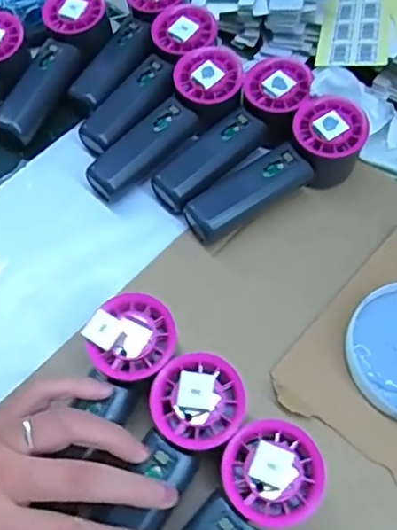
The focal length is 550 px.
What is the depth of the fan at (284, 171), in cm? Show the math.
Opposite edges: (204, 243), (360, 108)
Real span ≈ 16.4 cm
Span in pixels = √((360 - 204)² + (243 - 108)²) = 206 px
Distance from the camera = focal length × real span / span in pixels = 550 × 16.4 / 206 = 43.8 cm
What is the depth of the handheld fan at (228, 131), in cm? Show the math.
Opposite edges: (301, 62), (171, 209)
Real span ≈ 16.2 cm
Span in pixels = √((301 - 171)² + (209 - 62)²) = 196 px
Distance from the camera = focal length × real span / span in pixels = 550 × 16.2 / 196 = 45.5 cm
